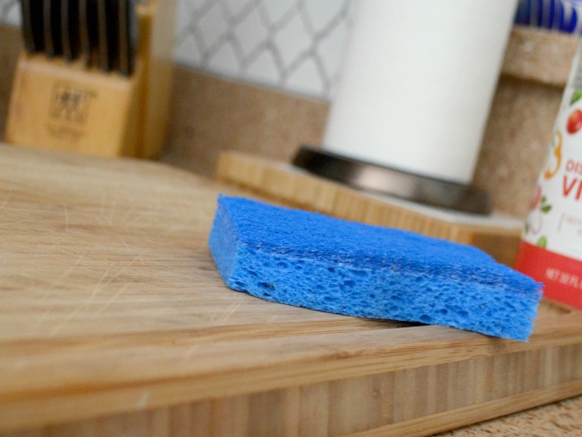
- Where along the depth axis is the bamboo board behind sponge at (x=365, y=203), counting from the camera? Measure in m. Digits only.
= 0.568
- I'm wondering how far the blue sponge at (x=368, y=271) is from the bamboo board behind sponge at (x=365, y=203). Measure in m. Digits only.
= 0.217
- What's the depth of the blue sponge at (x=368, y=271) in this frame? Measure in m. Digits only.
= 0.355
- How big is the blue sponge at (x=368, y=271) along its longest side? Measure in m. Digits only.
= 0.130
